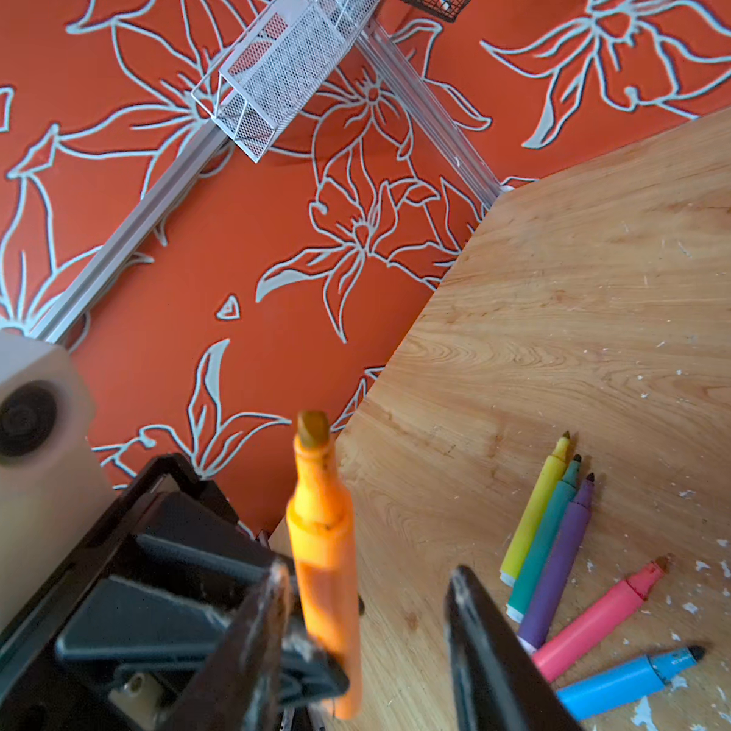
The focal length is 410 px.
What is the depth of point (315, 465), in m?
0.079
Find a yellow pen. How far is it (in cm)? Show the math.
Pixel: (557, 460)
Opposite edges: (503, 582), (568, 433)
Span in the image = sqrt((568 - 503)^2 + (582 - 433)^2) = 163 px
Actual span ≈ 12.3 cm
Depth = focal length * actual span / span in the image = 410 * 12.3 / 163 = 30.9 cm
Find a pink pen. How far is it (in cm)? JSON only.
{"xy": [593, 625], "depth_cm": 24.5}
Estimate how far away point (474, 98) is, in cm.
68.1
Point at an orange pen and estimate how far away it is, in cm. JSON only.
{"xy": [321, 521], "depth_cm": 8.5}
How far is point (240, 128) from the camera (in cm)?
58.0
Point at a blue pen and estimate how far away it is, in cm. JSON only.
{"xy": [613, 689], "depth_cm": 22.1}
